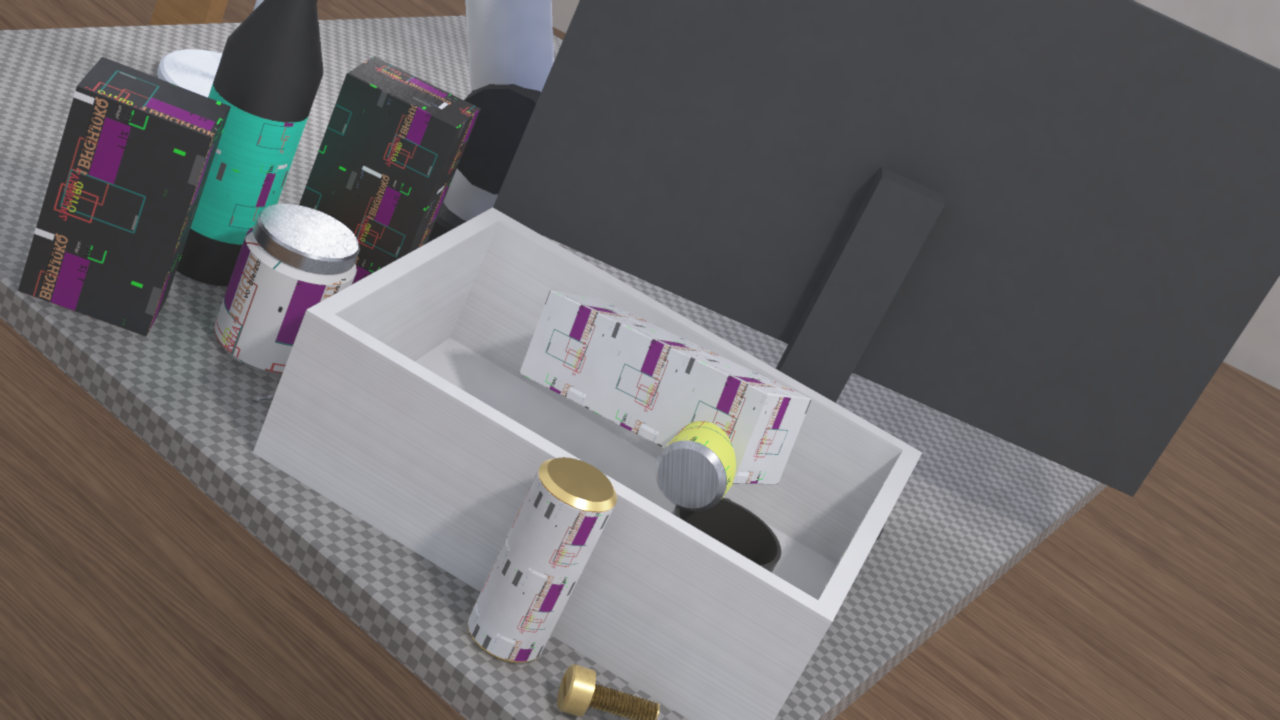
### Say the depth of the jar at [282, 282].
About 1.24 metres.

### Are the camera and the surface at [73, 34] less than 0.8 metres apart? Return a boolean.
False

### What is the depth value of the box at [122, 195]?
About 1.21 metres.

### Find the depth of the can at [541, 559].
About 1.07 metres.

### Where along the depth axis is the surface at [534, 550], counting from the camera?
About 1.07 metres.

### What's the distance between the surface at [534, 550] and the box at [122, 195]?
About 0.40 metres.

